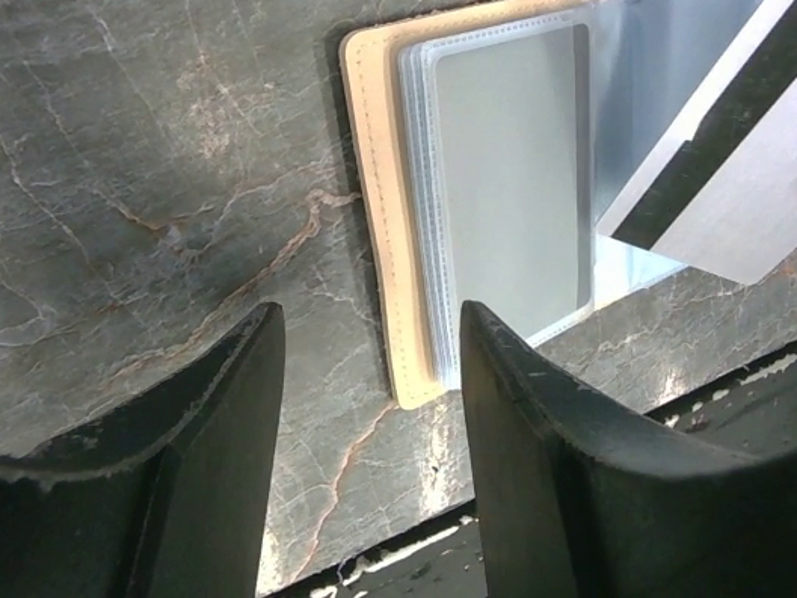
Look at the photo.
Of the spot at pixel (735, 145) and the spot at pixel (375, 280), the spot at pixel (735, 145) is higher.
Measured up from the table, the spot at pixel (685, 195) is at 33 mm.
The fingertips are 20 mm off the table.
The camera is 138 mm above the table.
